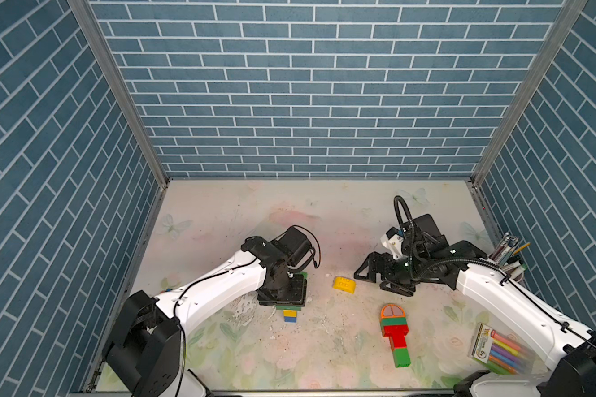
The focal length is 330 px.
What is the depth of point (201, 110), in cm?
104.8
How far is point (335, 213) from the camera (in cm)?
113.8
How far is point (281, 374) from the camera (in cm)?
81.2
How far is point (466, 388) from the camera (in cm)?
65.7
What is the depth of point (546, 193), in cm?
92.1
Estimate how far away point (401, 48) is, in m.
0.898
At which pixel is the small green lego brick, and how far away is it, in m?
(402, 356), 0.830 m
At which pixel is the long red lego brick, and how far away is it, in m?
(389, 330), 0.868 m
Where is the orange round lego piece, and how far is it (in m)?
(389, 310), 0.883 m
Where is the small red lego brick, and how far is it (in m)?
(398, 338), 0.849 m
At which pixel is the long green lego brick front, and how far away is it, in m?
(390, 321), 0.877 m
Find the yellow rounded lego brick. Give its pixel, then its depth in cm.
(346, 285), 94.6 cm
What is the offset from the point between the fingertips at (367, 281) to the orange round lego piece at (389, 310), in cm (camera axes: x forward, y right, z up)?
7.4, 7.2, -9.6
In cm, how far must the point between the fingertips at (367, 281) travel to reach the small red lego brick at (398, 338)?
18.2
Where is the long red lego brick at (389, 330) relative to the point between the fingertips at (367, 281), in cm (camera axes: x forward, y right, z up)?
5.9, 7.0, -14.3
